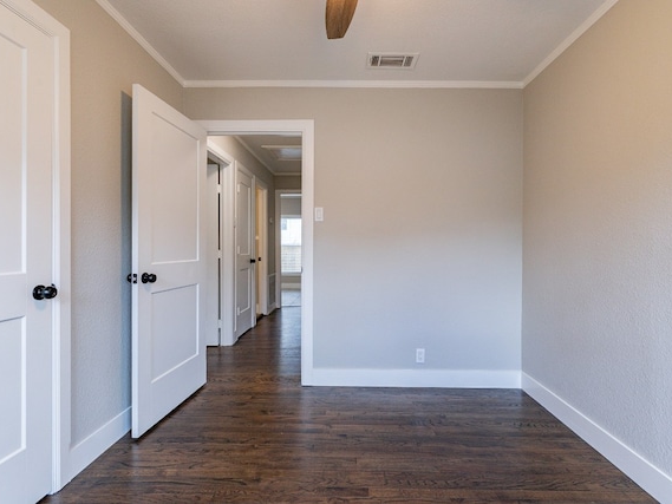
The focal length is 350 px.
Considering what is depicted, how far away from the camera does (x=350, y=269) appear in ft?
9.07

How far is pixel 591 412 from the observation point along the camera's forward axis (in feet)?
6.38

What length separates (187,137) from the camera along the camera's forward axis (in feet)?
8.18

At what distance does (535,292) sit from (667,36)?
1615mm

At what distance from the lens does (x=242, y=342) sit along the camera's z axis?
406cm

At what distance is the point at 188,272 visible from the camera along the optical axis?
2.49 m

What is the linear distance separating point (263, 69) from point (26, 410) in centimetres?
237

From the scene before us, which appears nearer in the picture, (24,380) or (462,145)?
(24,380)

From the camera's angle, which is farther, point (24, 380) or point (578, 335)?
point (578, 335)

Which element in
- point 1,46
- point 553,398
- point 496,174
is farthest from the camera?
point 496,174

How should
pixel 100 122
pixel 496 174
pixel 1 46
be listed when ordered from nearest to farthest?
pixel 1 46 → pixel 100 122 → pixel 496 174

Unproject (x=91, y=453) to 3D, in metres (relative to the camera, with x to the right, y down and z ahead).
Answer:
(-1.25, 1.04, 1.83)

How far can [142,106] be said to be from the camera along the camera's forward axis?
2.03 metres

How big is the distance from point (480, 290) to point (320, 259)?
50.6 inches

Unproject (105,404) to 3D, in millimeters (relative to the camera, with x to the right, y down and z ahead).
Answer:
(-1262, 838, 1958)

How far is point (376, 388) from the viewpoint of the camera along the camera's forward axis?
2732 mm

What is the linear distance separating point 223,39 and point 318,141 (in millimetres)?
906

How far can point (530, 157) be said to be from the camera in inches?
101

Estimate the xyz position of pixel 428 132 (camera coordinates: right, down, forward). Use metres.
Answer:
(0.73, -0.93, 2.72)

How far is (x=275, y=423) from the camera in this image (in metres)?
2.21

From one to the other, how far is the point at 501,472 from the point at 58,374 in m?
2.14

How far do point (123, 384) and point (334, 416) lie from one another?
1299mm

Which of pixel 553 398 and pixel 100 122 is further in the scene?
pixel 553 398
